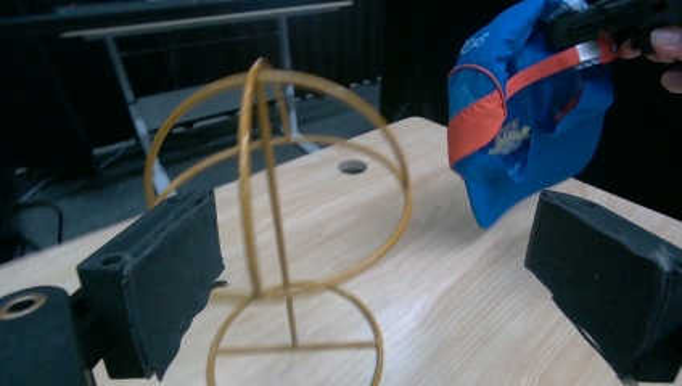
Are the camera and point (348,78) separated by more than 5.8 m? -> no
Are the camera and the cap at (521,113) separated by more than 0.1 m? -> yes
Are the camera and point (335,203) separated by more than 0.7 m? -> no
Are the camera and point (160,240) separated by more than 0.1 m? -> no
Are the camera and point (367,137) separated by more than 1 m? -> no
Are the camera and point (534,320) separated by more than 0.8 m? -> no
